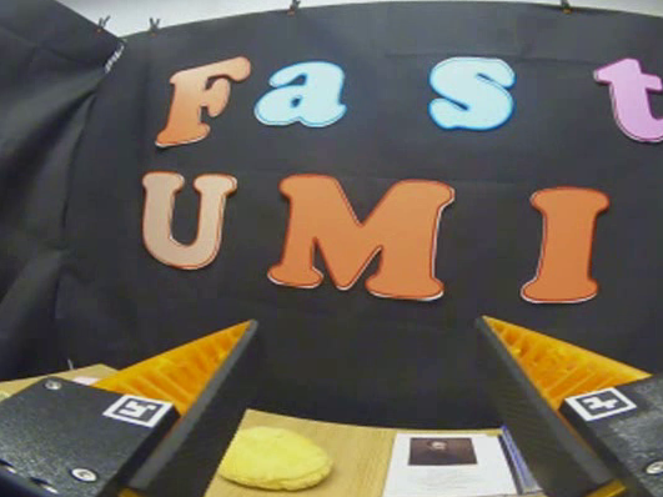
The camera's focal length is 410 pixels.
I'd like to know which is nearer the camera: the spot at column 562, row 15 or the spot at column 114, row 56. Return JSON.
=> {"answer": "spot at column 562, row 15"}
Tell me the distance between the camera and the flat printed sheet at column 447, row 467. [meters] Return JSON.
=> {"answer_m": 0.554}
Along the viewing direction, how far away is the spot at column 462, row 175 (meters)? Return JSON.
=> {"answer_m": 0.687}
